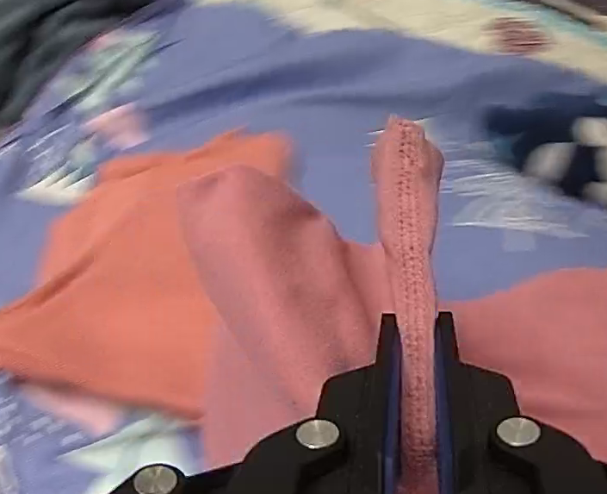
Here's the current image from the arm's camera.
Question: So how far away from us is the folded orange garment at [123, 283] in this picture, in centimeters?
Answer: 37.0 cm

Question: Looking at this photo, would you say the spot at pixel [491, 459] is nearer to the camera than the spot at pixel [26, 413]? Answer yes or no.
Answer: yes

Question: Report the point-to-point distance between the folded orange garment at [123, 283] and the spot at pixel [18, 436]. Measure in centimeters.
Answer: 13.7 cm

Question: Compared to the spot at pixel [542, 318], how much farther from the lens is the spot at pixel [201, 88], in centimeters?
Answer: 32.4 cm

